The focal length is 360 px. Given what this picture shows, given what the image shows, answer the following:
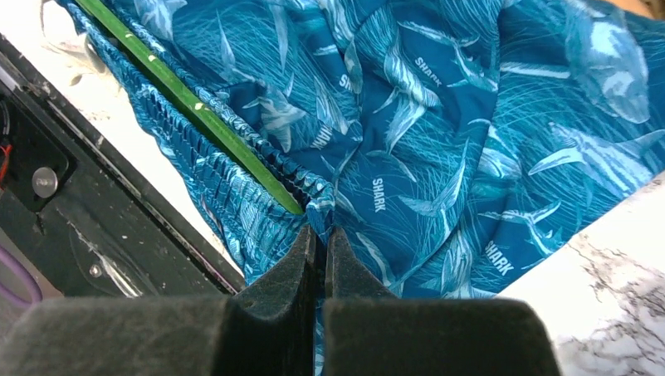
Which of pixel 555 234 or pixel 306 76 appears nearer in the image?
pixel 555 234

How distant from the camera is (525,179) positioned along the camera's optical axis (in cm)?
23.7

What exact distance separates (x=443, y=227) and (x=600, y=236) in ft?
0.367

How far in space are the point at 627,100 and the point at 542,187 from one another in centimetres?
6.7

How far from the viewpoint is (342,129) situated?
264 millimetres

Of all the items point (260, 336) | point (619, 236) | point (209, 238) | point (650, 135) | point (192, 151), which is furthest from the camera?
point (209, 238)

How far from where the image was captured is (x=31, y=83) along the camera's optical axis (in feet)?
1.204

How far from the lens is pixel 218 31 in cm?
25.4

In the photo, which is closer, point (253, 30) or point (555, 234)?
point (555, 234)

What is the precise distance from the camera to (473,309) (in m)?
0.033

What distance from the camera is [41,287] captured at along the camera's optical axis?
36.1 centimetres

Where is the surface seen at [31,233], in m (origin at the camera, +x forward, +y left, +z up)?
(0.363, 0.302, -0.046)

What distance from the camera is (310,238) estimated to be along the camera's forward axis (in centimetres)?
12.8

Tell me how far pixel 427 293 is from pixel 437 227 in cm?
4.9

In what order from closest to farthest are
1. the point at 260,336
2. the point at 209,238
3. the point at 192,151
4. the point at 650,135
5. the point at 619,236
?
the point at 260,336 < the point at 192,151 < the point at 650,135 < the point at 619,236 < the point at 209,238

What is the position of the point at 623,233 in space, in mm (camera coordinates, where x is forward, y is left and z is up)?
(245, -204, -32)

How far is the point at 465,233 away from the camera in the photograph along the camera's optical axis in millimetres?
248

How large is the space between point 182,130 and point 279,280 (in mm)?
113

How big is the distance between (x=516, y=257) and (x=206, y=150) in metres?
0.199

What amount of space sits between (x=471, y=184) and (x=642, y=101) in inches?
4.10

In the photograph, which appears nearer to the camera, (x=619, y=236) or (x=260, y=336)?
(x=260, y=336)

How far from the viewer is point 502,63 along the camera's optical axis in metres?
0.244

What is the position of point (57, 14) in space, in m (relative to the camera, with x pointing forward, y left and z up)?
(0.355, 0.269, 0.170)
